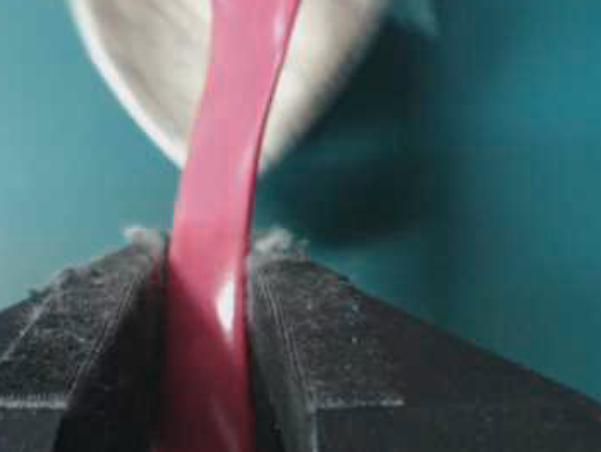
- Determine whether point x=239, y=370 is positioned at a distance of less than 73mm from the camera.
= no
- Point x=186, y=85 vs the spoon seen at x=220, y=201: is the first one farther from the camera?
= yes
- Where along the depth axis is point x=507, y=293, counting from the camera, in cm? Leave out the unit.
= 19.1
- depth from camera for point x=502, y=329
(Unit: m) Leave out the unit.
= 0.189
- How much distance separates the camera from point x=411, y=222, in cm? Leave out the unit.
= 19.7
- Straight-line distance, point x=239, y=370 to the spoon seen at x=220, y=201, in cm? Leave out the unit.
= 2.4
